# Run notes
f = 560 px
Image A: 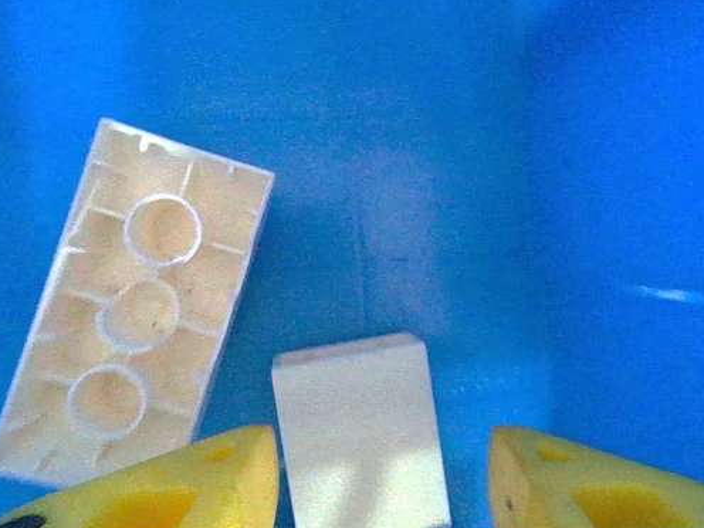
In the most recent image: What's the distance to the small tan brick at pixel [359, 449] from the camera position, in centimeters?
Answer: 11.1 centimetres
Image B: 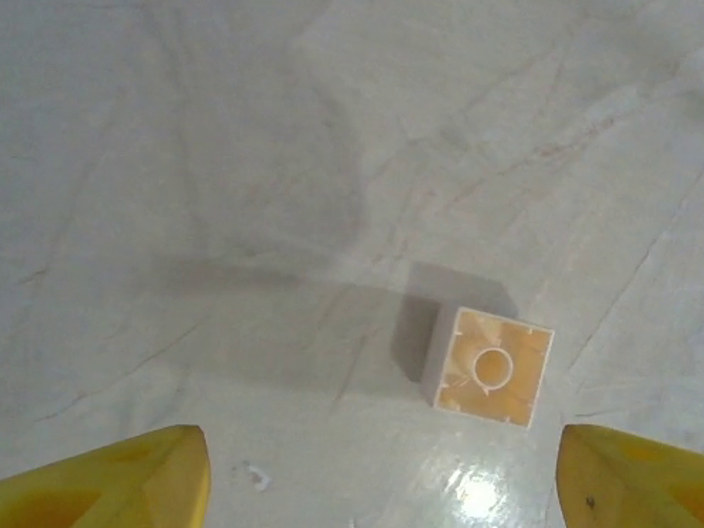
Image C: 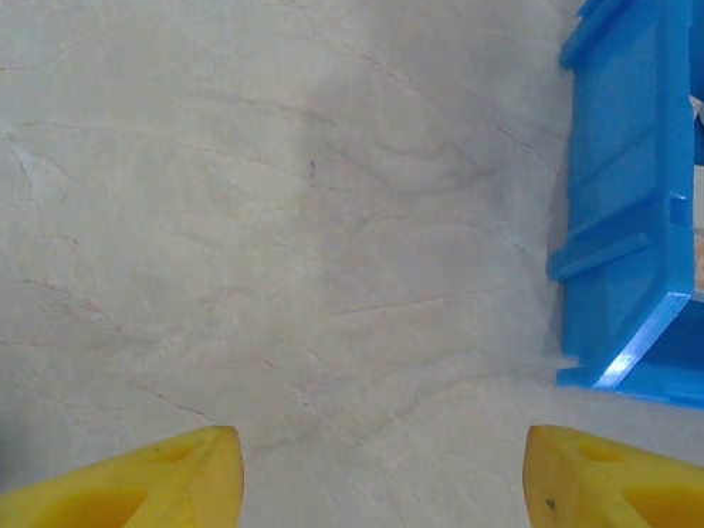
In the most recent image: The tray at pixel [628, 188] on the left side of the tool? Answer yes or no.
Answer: No
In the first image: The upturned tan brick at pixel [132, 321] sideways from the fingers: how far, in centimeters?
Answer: Left: 4.5 centimetres
